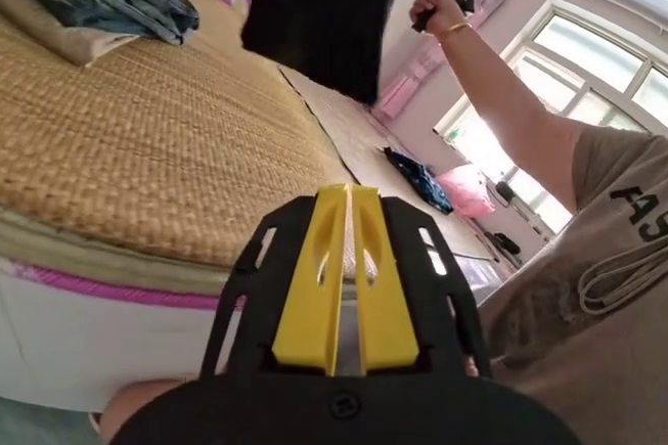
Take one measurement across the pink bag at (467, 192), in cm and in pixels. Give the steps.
Actual span ≈ 32.7 cm
Opposite edges: (455, 167), (479, 216)
Apparent span = √((479 − 455)² + (216 − 167)²) = 55 px
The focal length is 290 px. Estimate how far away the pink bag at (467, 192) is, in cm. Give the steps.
Distance from the camera = focal length × actual span ÷ apparent span = 290 × 32.7 ÷ 55 = 172.4 cm
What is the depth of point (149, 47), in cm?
40.9
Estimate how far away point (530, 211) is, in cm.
193.1
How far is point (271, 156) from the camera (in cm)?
44.6
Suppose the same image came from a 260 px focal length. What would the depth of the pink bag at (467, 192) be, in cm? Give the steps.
Distance from the camera = focal length × actual span ÷ apparent span = 260 × 32.7 ÷ 55 = 154.6 cm
